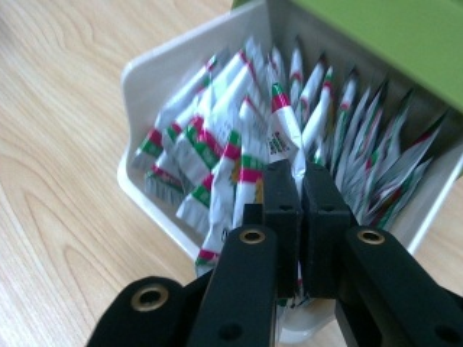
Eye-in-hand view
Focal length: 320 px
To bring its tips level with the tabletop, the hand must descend 11 cm.
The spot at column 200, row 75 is 9 cm above the tabletop.
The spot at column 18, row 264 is 0 cm above the tabletop.
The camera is 21 cm above the tabletop.
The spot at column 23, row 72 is 0 cm above the tabletop.
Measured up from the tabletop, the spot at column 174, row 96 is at 8 cm.
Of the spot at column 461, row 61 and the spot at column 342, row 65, the spot at column 461, row 61 is higher.
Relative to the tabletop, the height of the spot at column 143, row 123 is 7 cm.
